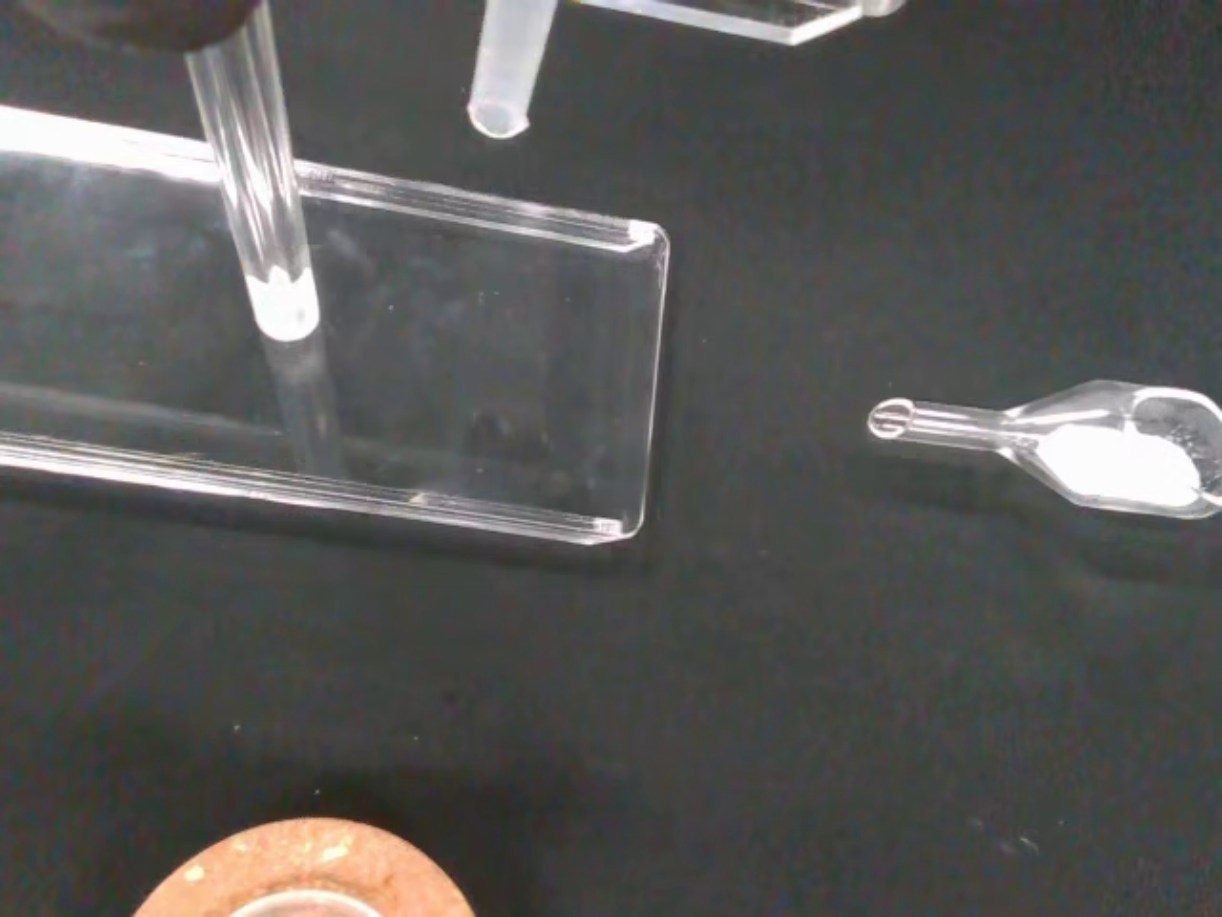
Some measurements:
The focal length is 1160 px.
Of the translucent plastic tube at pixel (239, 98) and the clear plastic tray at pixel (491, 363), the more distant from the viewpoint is the clear plastic tray.
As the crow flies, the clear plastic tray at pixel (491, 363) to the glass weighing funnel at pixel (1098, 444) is seventeen centimetres.
